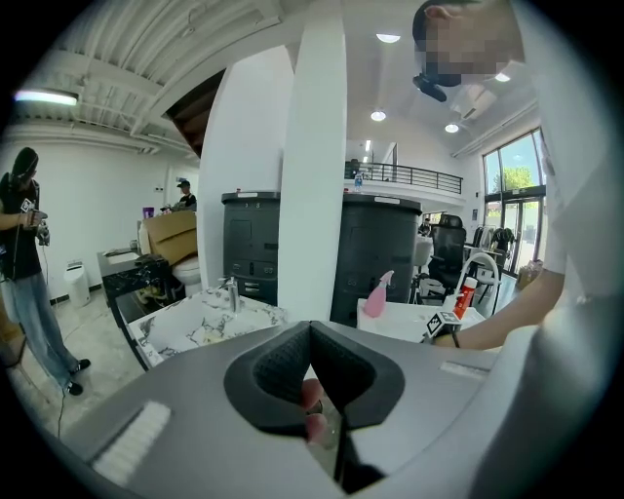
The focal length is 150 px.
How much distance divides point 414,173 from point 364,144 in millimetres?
2343

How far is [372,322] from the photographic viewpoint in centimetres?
55.7

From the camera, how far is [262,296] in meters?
0.935

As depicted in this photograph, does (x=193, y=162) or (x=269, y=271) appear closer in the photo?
(x=269, y=271)

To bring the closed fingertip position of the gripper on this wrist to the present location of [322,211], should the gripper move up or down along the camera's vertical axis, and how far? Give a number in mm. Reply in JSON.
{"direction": "up", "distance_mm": 182}

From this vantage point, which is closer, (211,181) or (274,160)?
(211,181)

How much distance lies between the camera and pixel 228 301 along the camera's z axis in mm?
614

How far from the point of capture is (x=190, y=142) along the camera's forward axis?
1.589 metres

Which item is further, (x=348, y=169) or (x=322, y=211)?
(x=348, y=169)

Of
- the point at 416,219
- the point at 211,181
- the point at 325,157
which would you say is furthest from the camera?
the point at 211,181

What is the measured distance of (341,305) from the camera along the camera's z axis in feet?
2.731

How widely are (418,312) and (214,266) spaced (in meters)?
1.366

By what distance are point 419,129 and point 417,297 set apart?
6.440 metres

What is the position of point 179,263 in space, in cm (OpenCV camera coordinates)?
(-119.8, 12.9, 107.1)

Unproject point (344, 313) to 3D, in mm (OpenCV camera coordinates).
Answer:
(199, 387, 837)

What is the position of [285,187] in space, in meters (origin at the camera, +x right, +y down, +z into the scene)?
(-0.095, -0.222, 0.499)

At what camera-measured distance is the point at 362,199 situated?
66.9 centimetres

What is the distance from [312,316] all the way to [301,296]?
0.097 metres

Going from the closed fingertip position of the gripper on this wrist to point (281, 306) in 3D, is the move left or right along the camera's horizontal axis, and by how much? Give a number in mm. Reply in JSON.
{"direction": "left", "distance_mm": 136}

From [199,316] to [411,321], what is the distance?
3.306 ft

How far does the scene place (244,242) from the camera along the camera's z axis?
882mm

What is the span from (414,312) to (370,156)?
6570mm

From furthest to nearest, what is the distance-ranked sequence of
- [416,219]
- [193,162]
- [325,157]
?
[193,162], [416,219], [325,157]

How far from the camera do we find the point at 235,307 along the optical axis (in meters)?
0.562

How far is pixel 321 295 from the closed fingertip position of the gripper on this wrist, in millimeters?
457

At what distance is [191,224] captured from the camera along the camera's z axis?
3.910ft

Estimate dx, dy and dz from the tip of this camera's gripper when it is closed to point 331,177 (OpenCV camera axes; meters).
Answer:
(0.058, -0.300, 0.364)
